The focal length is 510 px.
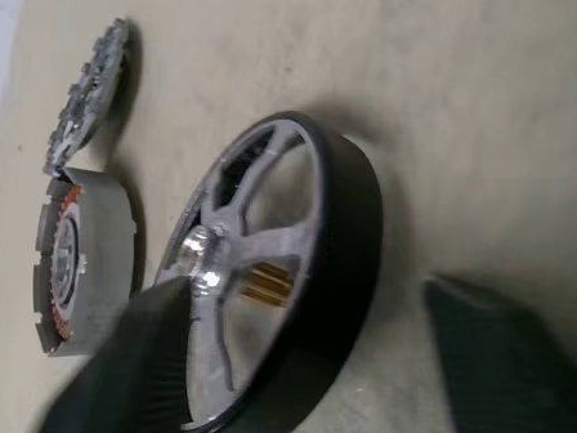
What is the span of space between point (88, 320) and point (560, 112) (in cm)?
18.6

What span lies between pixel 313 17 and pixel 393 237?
0.231ft

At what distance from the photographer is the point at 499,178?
0.094 meters

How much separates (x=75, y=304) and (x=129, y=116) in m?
0.095

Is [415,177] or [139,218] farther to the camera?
[139,218]

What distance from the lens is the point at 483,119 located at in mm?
98

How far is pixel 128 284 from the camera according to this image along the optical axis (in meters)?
0.212

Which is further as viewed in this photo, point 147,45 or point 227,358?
point 147,45

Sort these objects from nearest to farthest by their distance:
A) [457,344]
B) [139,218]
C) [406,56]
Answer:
[457,344]
[406,56]
[139,218]

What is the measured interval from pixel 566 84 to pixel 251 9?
110 millimetres

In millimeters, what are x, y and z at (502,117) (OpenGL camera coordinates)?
(38, 18, -95)

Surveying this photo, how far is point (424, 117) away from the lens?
0.354 feet

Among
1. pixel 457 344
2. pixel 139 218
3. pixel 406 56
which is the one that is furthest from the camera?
pixel 139 218

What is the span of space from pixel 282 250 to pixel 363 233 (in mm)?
20

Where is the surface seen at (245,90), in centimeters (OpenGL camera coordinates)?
(-1.4, 4.1, -16.6)

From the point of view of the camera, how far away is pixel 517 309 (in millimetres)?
79

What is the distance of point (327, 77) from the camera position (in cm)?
13.4

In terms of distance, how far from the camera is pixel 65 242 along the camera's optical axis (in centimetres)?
22.4

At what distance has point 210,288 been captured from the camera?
0.135 metres

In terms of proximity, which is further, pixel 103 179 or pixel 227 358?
pixel 103 179

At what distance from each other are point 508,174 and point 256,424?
2.72 inches

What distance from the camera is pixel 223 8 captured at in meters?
0.183

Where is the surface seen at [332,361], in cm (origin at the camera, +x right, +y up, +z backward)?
(0.9, -2.9, -10.3)
